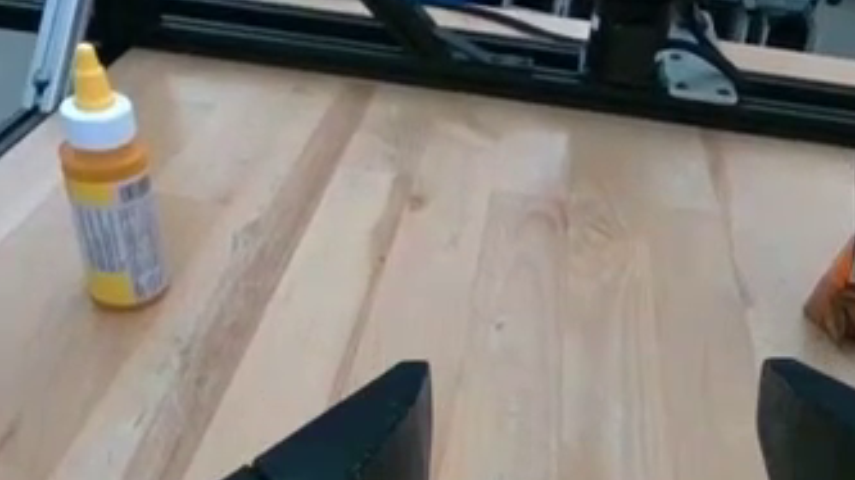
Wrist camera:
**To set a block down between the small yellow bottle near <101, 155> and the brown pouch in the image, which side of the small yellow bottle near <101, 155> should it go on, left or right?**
Right.

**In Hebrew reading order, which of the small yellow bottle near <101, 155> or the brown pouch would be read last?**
The small yellow bottle.

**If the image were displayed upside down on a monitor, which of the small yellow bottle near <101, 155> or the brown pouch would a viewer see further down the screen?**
The small yellow bottle.

